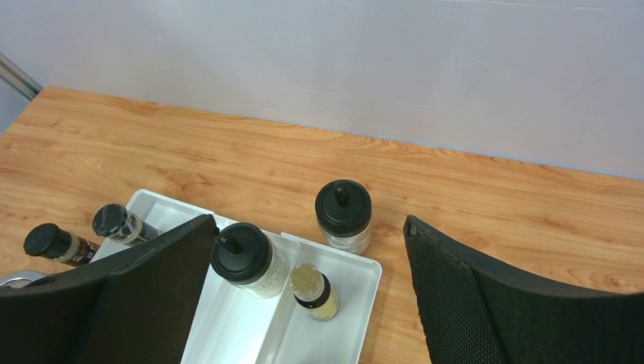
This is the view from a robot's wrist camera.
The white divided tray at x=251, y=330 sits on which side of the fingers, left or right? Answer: left
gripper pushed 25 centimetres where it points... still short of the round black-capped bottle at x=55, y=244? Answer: no
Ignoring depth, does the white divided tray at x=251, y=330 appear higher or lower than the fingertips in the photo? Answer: lower
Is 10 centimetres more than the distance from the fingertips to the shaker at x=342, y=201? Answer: no
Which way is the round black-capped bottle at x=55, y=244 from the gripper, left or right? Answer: left
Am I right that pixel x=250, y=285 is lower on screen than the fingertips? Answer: yes
